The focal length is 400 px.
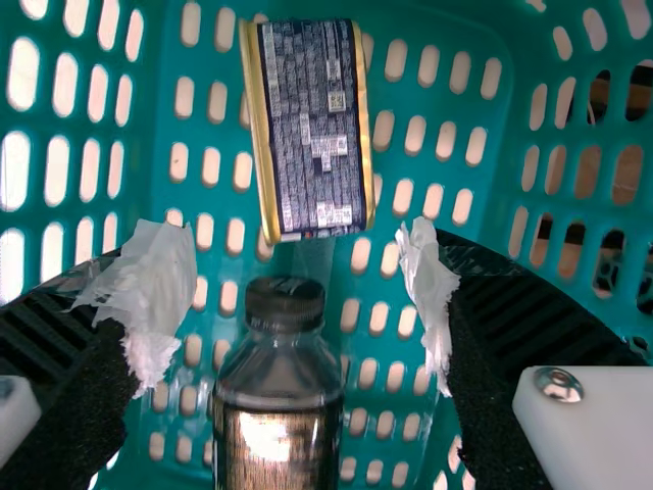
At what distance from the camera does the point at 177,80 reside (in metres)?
0.207

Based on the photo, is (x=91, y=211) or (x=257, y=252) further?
(x=257, y=252)

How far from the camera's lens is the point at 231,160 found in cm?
21.8

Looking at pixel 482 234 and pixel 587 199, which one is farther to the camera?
pixel 482 234

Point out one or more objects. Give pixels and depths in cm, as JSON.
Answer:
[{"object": "black-capped bottle", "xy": [278, 398], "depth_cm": 17.6}, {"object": "can", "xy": [314, 123], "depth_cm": 16.7}]

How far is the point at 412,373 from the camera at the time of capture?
0.826 feet

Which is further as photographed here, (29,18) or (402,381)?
(402,381)

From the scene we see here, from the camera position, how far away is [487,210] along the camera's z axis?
0.230 m

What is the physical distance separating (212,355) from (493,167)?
0.199 metres

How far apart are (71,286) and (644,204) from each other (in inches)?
7.14

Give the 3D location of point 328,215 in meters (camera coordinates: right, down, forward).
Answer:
(0.001, -0.010, 0.176)

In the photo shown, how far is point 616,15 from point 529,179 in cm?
7.5

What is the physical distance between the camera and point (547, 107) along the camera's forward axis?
0.192 metres

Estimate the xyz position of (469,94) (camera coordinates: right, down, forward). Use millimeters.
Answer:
(78, -79, 216)

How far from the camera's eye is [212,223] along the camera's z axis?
0.225 meters

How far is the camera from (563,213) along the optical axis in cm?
17.8

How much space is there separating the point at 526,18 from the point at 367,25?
3.02 inches

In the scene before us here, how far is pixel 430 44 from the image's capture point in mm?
210
